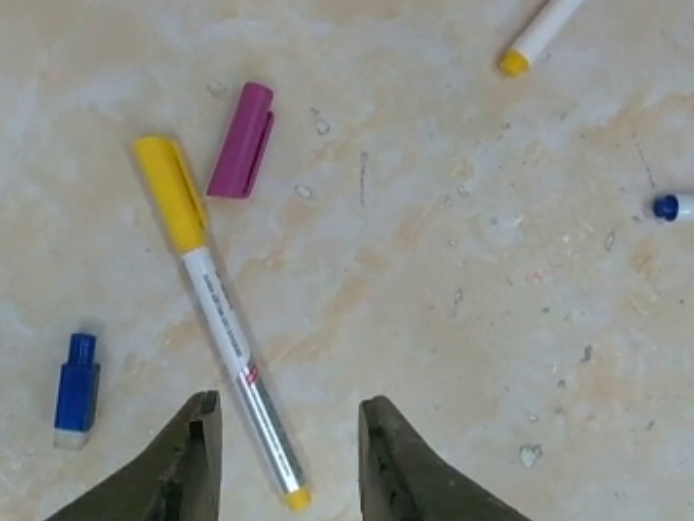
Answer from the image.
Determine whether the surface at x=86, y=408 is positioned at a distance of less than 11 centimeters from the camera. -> No.
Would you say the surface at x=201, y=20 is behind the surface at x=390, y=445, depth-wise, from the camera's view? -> Yes.
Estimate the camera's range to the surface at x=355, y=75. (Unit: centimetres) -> 28 centimeters.
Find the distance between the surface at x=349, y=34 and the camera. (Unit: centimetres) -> 28 centimeters.
